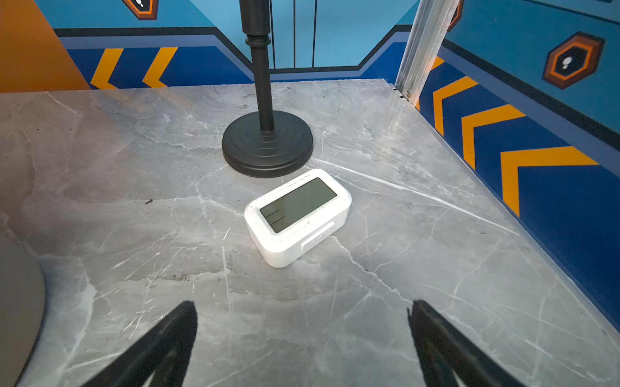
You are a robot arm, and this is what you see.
the spot at x=280, y=109 distance from lens - 34 centimeters
depth of the spot at x=237, y=36 - 36 centimeters
the spot at x=460, y=107-the spot at x=405, y=266 closer to camera - the spot at x=405, y=266
the spot at x=231, y=74 distance from the spot at x=405, y=266 - 40 centimeters
